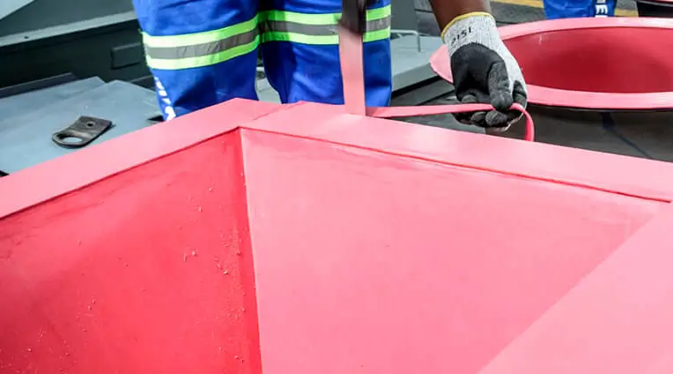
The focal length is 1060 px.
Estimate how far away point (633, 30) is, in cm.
221.0
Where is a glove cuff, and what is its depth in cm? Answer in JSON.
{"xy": [471, 31], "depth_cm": 159.3}
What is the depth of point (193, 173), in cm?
127.3
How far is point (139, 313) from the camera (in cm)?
125.8
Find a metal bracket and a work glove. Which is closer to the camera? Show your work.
Metal bracket: pixel (81, 132), depth ≈ 236.0 cm
Work glove: pixel (484, 71), depth ≈ 156.7 cm
Comparison: 156.7 < 236.0
Closer: work glove
